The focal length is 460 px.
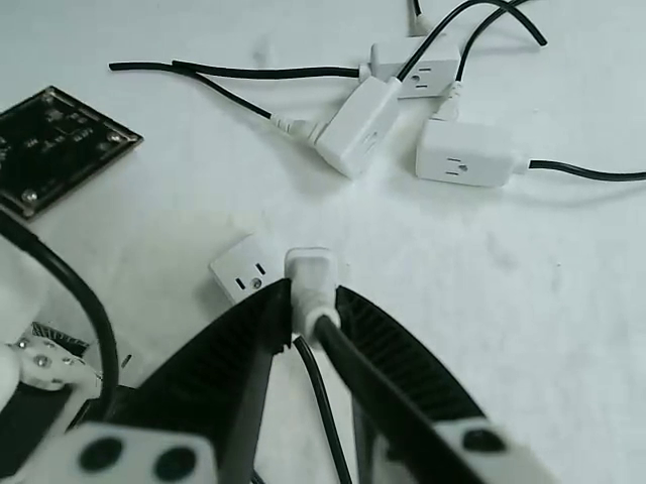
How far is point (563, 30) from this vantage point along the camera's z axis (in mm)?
294

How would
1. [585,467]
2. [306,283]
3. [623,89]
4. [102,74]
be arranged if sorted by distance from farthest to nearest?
[102,74], [623,89], [585,467], [306,283]

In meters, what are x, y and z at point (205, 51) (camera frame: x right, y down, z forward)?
(-0.076, -0.125, 0.314)

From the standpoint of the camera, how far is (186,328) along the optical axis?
236mm

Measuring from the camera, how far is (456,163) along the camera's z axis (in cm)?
23.9

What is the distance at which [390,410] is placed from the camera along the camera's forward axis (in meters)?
0.082

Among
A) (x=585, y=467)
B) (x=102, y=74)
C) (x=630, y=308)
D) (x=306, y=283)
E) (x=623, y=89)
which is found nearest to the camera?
(x=306, y=283)

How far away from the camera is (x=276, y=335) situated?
0.383ft

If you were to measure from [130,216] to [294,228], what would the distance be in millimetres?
96

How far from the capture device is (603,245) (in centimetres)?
23.6

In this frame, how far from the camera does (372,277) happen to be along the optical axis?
238 mm

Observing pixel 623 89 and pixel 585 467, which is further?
pixel 623 89

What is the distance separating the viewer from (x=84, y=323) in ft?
0.794

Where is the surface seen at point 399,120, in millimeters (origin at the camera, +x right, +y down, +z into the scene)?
(49, -69, 276)

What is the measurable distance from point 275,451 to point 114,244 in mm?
142

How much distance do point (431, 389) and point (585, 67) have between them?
27.3 cm

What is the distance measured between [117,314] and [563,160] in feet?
0.841

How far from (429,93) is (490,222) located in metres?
0.086

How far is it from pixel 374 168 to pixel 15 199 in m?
0.207

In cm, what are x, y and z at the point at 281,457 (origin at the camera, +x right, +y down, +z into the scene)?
(-1.6, 10.1, 20.9)

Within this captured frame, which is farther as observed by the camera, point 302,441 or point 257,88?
point 257,88

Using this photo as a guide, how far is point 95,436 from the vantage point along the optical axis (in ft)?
0.241

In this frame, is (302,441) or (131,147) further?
(131,147)
